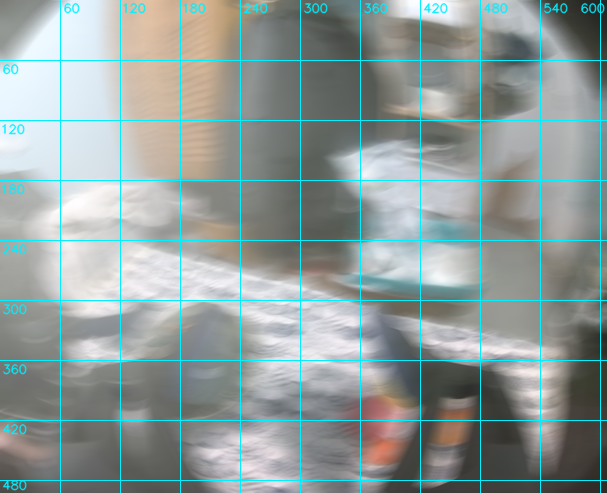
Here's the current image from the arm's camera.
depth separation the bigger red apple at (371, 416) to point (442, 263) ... 27.9 cm.
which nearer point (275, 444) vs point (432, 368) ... Point (432, 368).
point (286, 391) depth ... 30.9 cm.
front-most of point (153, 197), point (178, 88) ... Point (178, 88).
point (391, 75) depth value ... 52.8 cm.
